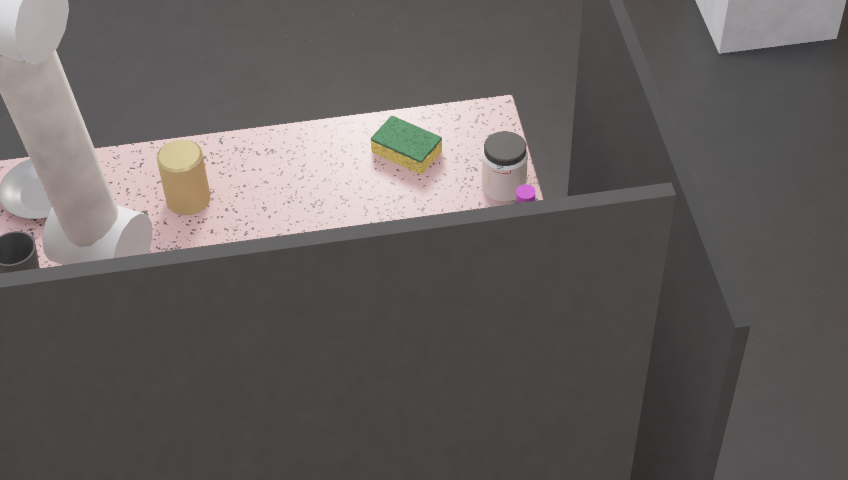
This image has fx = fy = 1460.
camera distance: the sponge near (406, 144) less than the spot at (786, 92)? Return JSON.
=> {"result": true}
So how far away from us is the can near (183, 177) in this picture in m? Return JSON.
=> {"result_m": 2.34}
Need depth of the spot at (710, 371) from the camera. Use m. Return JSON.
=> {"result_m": 2.00}
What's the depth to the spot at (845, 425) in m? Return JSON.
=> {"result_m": 2.96}
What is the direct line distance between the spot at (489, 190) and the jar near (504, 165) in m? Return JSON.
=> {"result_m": 0.07}
